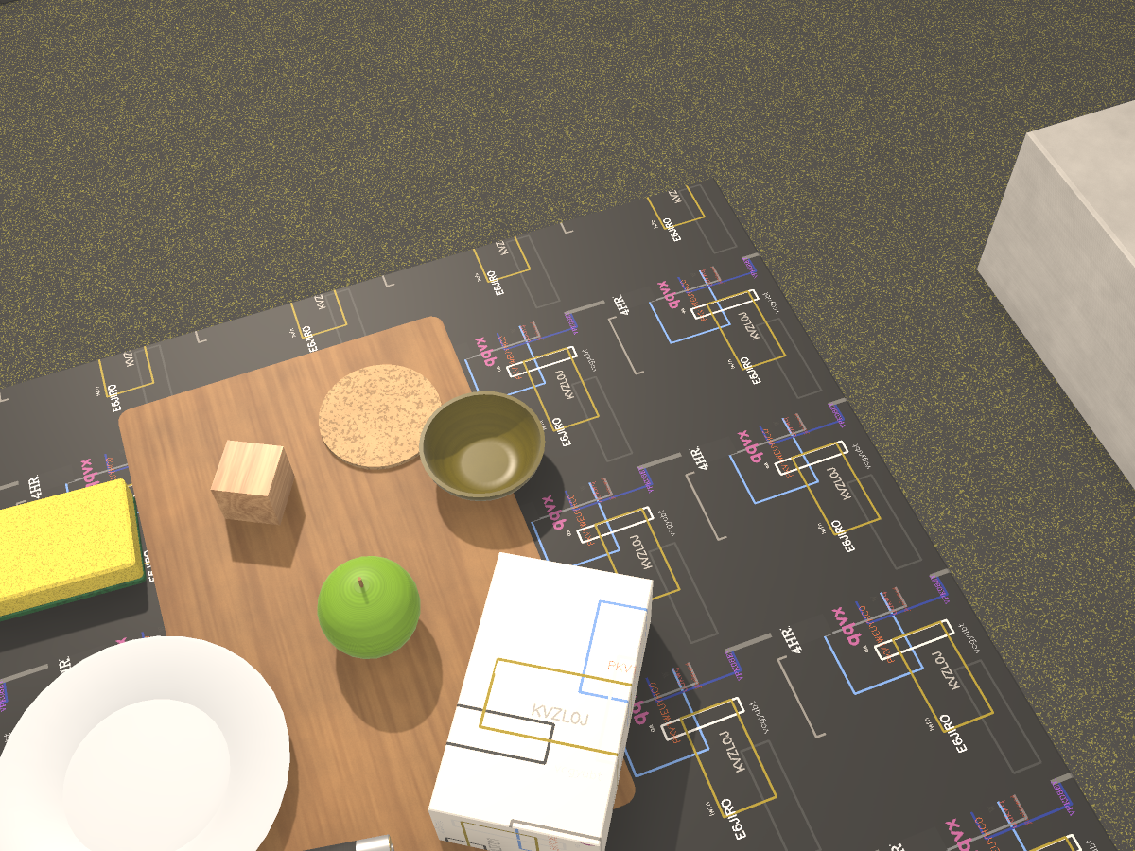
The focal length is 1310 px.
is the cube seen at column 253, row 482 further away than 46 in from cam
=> no
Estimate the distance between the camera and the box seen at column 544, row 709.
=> 31.0 in
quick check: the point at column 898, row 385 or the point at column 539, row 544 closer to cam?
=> the point at column 539, row 544
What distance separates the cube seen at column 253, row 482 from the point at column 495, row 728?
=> 10.1 in
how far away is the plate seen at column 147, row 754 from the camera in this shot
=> 33.0 in
